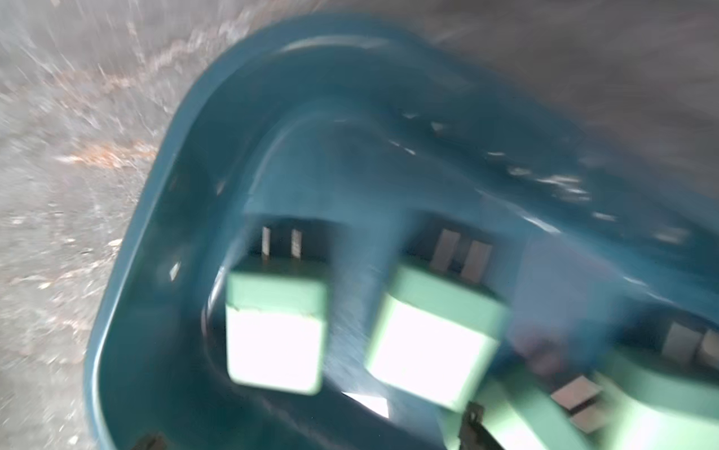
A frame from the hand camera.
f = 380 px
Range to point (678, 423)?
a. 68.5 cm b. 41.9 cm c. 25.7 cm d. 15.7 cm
d.

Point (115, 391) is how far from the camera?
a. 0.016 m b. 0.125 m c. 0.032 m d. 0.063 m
b.

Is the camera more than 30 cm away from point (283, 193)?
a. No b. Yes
a.

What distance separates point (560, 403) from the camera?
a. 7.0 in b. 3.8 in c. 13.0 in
a.

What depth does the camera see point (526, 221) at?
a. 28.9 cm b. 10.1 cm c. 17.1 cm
c.

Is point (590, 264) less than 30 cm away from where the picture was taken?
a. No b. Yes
b.

